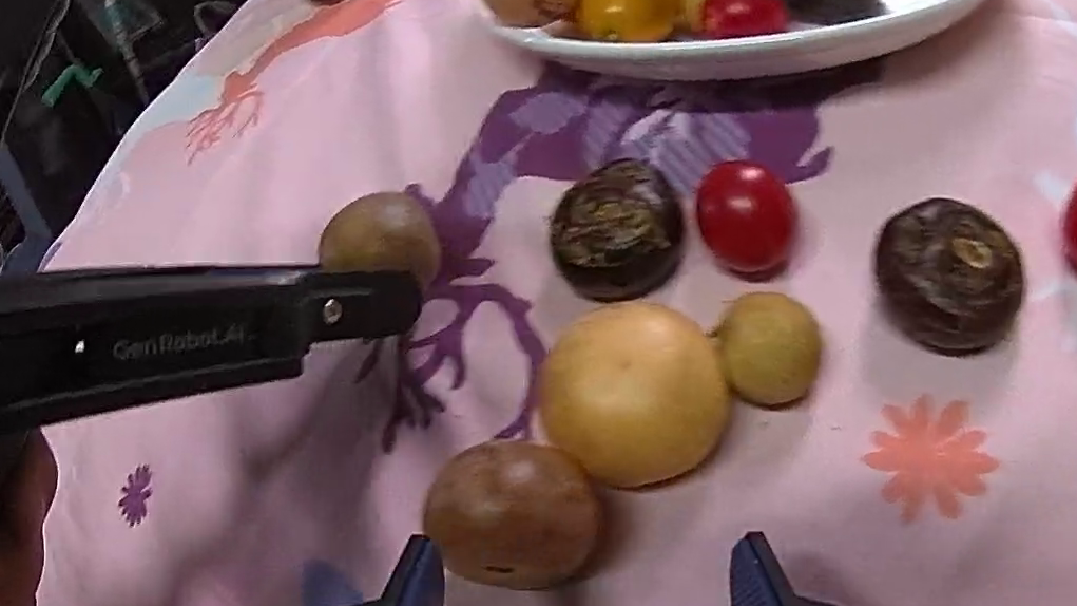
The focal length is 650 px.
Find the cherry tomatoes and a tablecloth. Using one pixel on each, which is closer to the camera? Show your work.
Cherry tomatoes: at (745, 215), depth ≈ 16.7 cm
Tablecloth: at (1047, 391), depth ≈ 13.8 cm
Compare the depths: 13.8 < 16.7
Closer: tablecloth
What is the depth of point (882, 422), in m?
0.151
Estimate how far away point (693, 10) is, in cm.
21.5
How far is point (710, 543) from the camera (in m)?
0.152
